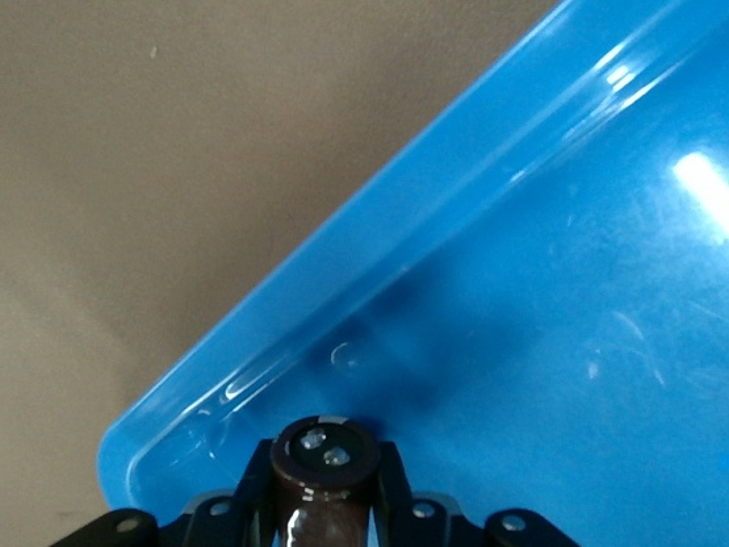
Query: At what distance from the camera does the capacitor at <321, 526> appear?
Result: The capacitor at <321, 526> lies at roughly 12.5 centimeters from the camera.
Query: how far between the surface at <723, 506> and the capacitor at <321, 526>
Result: The 3D distance between the surface at <723, 506> and the capacitor at <321, 526> comes to 11.2 centimeters.
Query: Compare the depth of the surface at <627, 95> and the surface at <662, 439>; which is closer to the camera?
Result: Between the surface at <662, 439> and the surface at <627, 95>, the nearer to the camera turns out to be the surface at <627, 95>.
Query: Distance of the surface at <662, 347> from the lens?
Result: The surface at <662, 347> has a depth from the camera of 12.8 centimeters.
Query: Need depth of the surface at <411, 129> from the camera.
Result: The surface at <411, 129> is at a depth of 12.8 centimeters.
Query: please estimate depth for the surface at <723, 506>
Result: Measured from the camera, the surface at <723, 506> is 14.0 centimeters away.
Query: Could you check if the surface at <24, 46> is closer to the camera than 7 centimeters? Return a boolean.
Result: False
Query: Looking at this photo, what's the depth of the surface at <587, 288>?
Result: The image puts the surface at <587, 288> at a depth of 12.7 centimeters.
